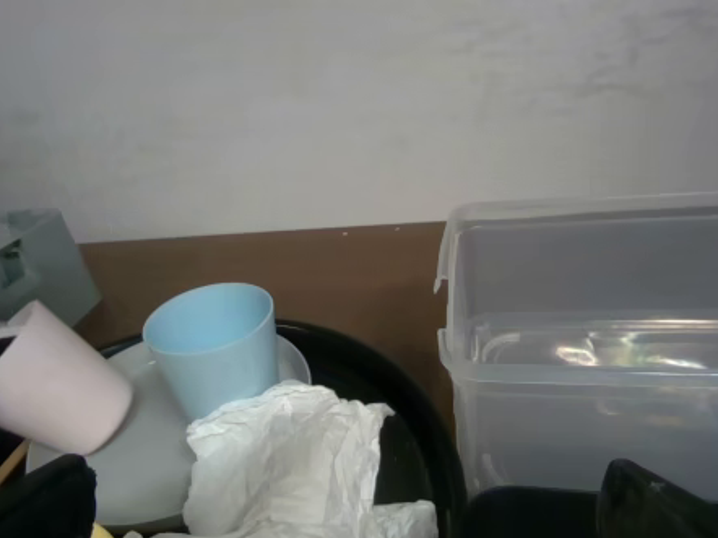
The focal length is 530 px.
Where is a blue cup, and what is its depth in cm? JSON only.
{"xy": [208, 332], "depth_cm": 34.5}
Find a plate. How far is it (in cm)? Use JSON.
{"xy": [140, 464], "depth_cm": 33.6}
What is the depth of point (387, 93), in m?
0.556
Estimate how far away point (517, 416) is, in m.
0.225
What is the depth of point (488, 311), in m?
0.408
